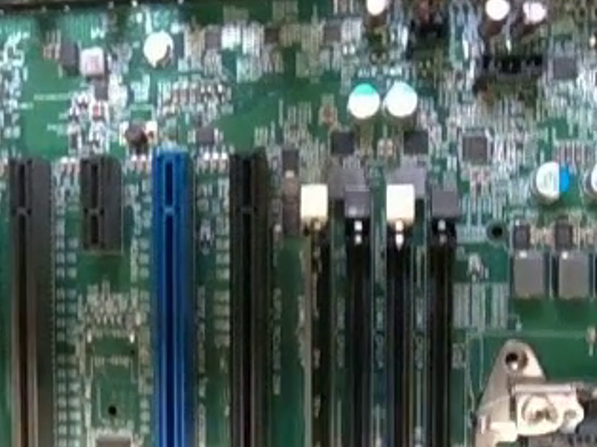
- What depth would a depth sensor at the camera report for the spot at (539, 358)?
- roughly 192 mm
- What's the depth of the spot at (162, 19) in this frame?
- roughly 204 mm
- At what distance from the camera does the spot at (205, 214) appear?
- roughly 202 mm
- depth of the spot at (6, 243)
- roughly 207 mm
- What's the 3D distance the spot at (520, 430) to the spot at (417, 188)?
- roughly 66 mm
